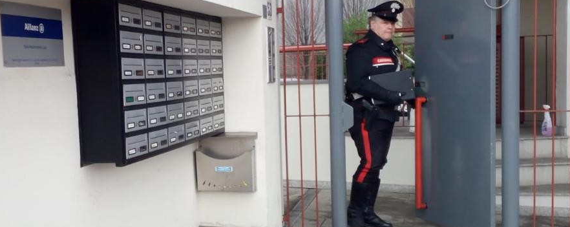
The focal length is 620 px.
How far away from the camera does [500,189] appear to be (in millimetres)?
5920

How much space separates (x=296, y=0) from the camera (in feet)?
15.7

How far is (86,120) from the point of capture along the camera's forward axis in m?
3.27

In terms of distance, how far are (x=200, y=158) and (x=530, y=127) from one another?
4590mm

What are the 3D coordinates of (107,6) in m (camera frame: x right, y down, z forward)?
(-0.92, -0.56, 3.19)

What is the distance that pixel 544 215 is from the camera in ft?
18.7

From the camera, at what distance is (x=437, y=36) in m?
4.91

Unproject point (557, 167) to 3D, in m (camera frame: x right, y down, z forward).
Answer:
(2.64, 0.52, 5.95)

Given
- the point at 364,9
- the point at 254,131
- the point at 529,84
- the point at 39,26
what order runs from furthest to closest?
the point at 364,9 > the point at 529,84 > the point at 254,131 > the point at 39,26

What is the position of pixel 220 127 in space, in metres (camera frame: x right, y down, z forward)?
(-0.49, 0.11, 4.65)

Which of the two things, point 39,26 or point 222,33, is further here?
point 222,33

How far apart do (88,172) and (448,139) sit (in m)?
2.82

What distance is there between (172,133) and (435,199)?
2394 millimetres

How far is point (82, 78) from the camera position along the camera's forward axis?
324 cm

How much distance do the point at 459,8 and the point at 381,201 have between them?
96.6 inches

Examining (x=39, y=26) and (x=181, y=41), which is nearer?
(x=39, y=26)

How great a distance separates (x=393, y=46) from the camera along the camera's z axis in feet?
17.1

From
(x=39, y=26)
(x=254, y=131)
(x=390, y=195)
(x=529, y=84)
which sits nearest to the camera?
(x=39, y=26)

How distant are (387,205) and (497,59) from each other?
9.09 ft

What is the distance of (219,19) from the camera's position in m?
4.61

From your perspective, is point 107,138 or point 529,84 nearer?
point 107,138

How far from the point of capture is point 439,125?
4.98 m

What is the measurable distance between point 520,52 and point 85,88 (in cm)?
615
